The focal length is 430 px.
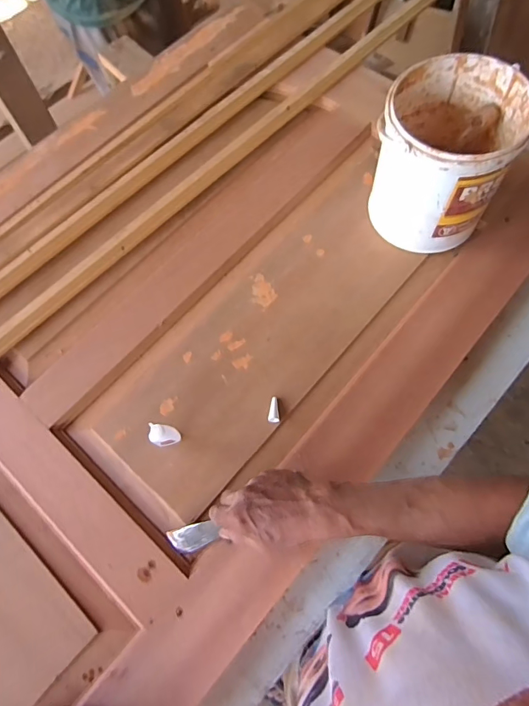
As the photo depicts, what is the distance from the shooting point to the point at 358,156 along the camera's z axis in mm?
757

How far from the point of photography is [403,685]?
0.245 metres

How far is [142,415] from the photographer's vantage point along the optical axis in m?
0.600

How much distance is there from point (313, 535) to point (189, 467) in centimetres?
20.4

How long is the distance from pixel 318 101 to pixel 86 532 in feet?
2.705

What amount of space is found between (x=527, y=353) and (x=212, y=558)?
0.536 m

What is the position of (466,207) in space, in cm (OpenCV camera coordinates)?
(27.3, -19.6, 57.9)

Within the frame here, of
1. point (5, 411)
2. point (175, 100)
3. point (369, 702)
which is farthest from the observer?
point (175, 100)

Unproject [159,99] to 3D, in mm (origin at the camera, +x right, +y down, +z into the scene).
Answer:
(-202, -487, 828)

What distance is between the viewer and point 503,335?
64.8 centimetres

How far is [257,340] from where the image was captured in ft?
2.086

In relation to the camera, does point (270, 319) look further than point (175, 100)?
No

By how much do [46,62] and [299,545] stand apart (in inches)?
102.08

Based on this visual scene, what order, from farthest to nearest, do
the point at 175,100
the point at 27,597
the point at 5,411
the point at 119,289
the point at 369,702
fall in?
the point at 175,100, the point at 119,289, the point at 5,411, the point at 27,597, the point at 369,702

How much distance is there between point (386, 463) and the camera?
56.6 centimetres

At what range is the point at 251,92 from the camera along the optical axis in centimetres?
81.5

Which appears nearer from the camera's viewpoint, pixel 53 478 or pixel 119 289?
pixel 53 478

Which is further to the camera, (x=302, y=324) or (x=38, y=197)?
(x=38, y=197)

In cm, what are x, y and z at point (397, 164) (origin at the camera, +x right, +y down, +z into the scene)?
(17.2, -24.4, 55.6)

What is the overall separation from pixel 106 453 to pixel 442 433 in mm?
467

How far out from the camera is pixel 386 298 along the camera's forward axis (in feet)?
2.144

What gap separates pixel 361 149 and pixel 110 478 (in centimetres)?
67.8

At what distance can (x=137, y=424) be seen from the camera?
1.950ft
